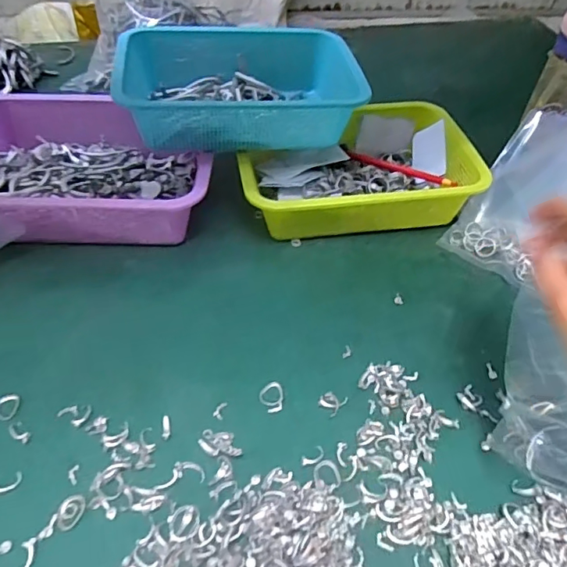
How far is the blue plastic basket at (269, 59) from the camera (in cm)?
60.2
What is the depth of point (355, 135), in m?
0.587
